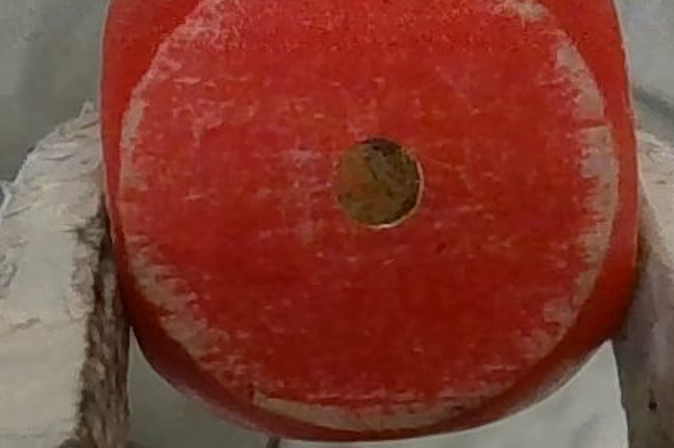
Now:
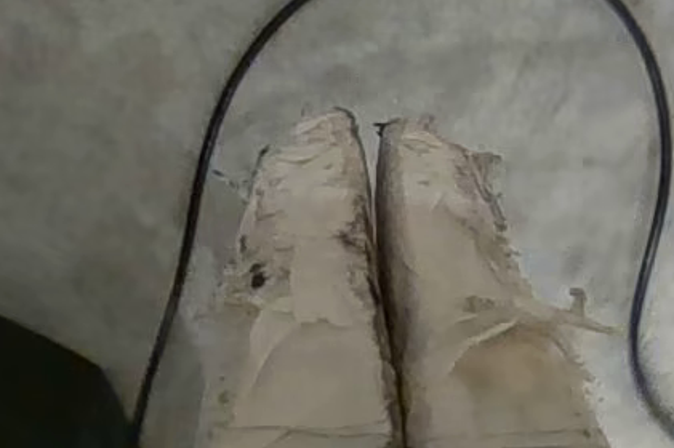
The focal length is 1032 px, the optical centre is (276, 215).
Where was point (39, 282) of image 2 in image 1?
[154, 407]
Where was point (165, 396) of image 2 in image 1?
out of view
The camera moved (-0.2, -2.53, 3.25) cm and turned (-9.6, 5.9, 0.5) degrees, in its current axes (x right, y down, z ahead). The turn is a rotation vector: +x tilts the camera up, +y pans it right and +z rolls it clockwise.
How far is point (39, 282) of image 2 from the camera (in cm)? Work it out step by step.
In image 1: (154, 407)
Lens distortion: small
With the camera's turn undone = (154, 407) rotated by (9.6, -5.9, -0.5) degrees = (48, 235)
Disparity in y = 235 - 282 = -47 px
Pixels from centre = 235 - 215 = 20 px
Depth = (focal length * move down - pixels from centre * move ahead) / disparity = (1032 * (-2.53) - 20 * 3.25) / (-47) = (-2610.96 - 65) / (-47) = -2675.96 / (-47) = 56.9 cm
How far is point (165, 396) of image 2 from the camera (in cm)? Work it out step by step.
In image 1: out of view, so can't triangulate
Depth by eye: about 59.3 cm
